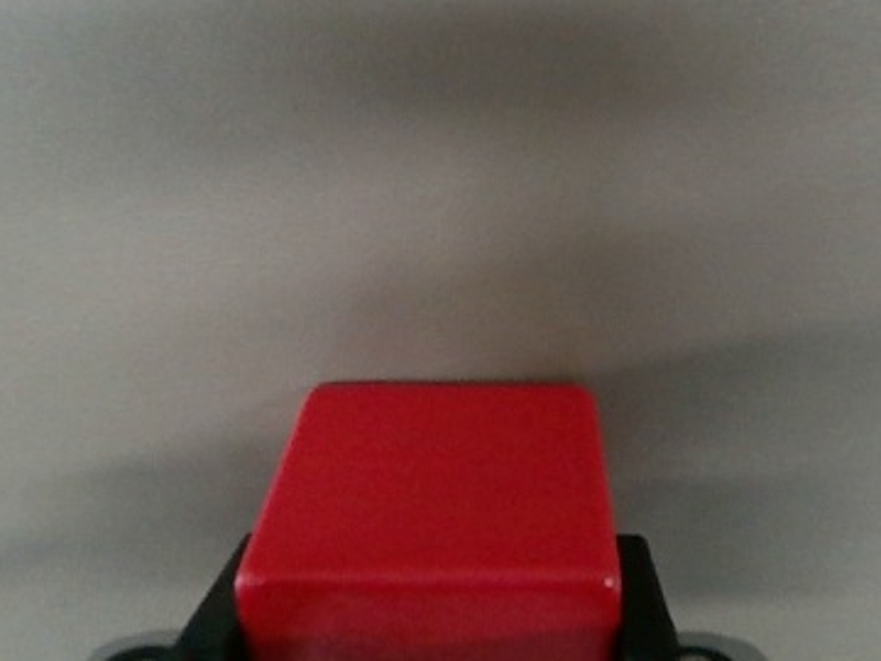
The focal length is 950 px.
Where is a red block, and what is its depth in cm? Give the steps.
Location: (427, 593)
Opposite edges: (236, 593), (617, 593)
Size in pixels = 617 - 236 = 381 px
Physical size ~ 5.0 cm
Distance from the camera = focal length * physical size / size in pixels = 950 * 5.0 / 381 = 12.5 cm
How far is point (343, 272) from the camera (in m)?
0.16
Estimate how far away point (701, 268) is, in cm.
16.2
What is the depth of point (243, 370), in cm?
16.9
